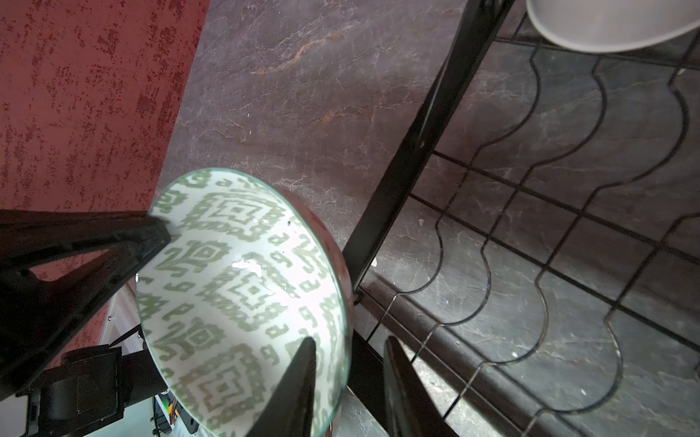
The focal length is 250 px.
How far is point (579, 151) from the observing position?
0.17 m

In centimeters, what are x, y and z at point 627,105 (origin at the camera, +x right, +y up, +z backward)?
(18.6, 6.6, -16.2)

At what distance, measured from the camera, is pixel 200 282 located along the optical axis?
0.486 feet

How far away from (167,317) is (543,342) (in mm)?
240

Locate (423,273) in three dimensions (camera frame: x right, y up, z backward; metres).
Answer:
(0.068, -0.051, -0.218)

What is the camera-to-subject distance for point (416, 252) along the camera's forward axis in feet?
0.73

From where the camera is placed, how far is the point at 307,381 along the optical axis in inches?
3.04

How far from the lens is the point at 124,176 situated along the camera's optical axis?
51.6 cm

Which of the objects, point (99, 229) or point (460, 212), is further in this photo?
point (460, 212)

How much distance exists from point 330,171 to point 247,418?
218mm

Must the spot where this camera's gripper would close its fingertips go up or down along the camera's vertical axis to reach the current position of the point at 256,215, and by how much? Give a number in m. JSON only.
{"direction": "up", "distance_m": 0.049}

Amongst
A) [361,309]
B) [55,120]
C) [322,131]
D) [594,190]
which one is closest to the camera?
[594,190]

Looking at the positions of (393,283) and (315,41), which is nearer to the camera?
(393,283)

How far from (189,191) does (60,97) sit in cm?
54.6

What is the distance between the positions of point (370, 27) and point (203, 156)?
336 mm

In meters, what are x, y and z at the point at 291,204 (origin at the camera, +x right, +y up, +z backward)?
(-0.019, 0.003, -0.088)

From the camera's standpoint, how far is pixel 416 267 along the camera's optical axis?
221 mm

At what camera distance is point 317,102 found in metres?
0.31

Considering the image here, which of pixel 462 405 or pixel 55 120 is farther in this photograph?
pixel 55 120

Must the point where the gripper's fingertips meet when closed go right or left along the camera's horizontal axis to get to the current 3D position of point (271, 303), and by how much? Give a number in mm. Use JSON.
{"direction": "left", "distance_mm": 45}

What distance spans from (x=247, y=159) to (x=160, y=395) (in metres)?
0.35

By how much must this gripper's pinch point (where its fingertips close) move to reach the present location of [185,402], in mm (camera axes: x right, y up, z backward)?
(-79, -39, -29)

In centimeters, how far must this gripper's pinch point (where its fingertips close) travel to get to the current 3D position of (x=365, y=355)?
12.1

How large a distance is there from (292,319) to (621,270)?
0.682 ft

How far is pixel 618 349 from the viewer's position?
5.99 inches

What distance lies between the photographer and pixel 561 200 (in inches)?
6.85

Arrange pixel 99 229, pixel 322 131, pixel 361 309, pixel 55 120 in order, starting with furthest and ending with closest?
pixel 55 120 > pixel 322 131 > pixel 361 309 > pixel 99 229
